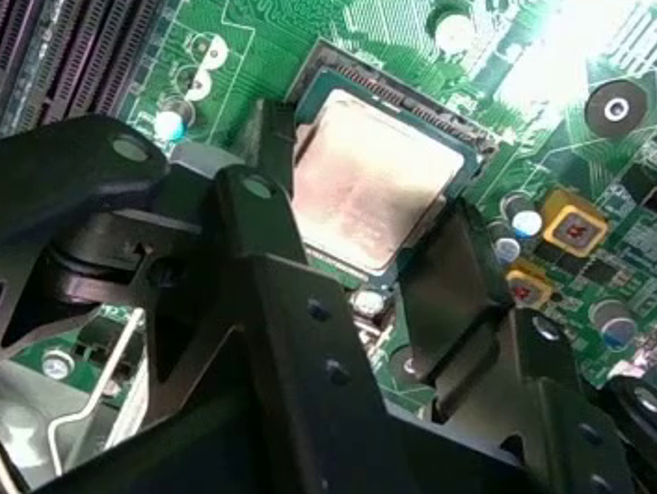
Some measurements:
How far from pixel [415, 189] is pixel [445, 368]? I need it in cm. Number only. 3.7
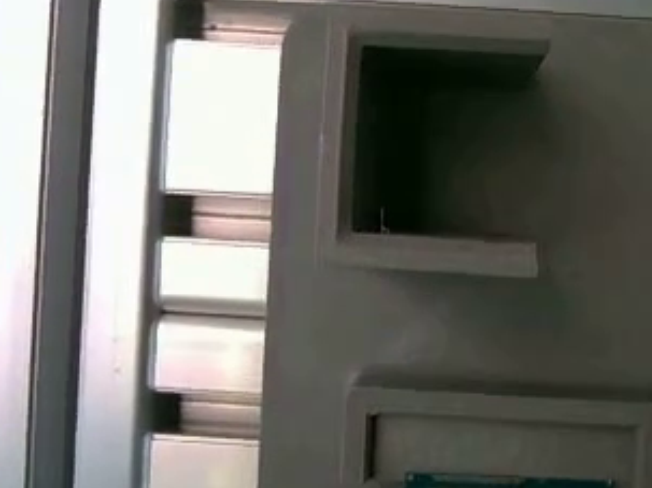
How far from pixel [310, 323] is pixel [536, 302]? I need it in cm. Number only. 4.4
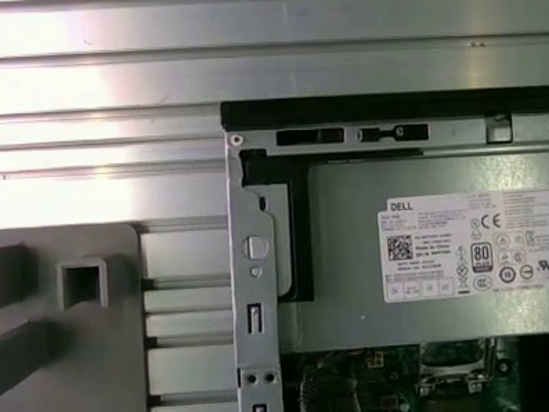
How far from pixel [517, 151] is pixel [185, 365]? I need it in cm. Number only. 26.3
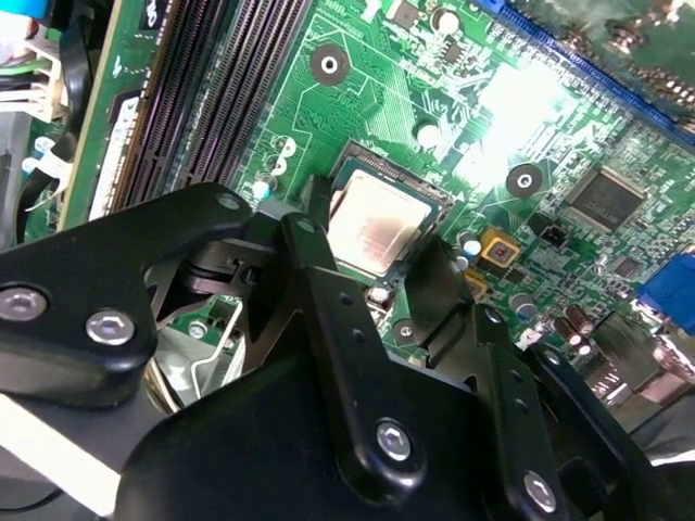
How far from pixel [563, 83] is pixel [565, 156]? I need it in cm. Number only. 2.4
